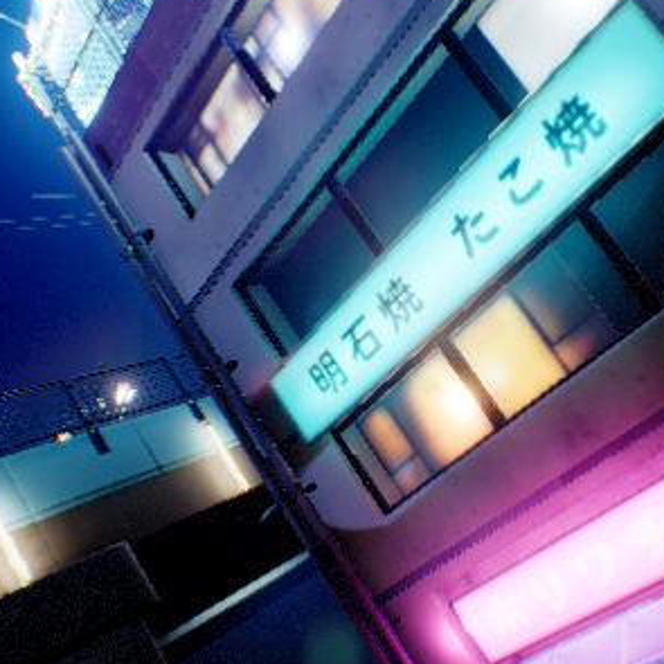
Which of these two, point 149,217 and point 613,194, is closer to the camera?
point 613,194

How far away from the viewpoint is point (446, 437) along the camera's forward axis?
36.0 feet

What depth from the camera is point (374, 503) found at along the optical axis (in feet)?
37.5

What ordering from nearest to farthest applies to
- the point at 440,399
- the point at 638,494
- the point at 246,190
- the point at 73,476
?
the point at 638,494 < the point at 440,399 < the point at 246,190 < the point at 73,476

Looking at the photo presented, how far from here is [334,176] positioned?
11.3 m

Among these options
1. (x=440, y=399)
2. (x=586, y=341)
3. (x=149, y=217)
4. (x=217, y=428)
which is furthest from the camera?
(x=217, y=428)

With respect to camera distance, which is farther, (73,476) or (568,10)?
(73,476)

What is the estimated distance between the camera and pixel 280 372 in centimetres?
1207

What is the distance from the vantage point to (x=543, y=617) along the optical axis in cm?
972

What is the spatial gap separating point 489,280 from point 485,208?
0.92 m

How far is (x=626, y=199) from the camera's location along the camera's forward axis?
8640 millimetres

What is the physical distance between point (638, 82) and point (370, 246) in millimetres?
4397

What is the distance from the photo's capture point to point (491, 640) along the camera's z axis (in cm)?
1037

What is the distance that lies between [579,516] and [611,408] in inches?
77.5

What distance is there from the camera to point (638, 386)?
8.25 meters

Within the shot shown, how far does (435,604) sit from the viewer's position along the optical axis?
35.6ft

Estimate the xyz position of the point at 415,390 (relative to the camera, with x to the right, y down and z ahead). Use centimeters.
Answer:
(136, 93, 1123)

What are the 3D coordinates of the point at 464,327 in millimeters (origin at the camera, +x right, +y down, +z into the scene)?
(1998, -57, 10453)

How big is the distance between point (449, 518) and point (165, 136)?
817 cm

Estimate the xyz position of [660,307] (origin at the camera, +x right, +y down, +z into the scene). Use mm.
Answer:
(3899, -294, 8043)

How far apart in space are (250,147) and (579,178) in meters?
5.54

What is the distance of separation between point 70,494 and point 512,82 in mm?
11373

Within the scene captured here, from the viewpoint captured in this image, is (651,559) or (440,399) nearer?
(651,559)
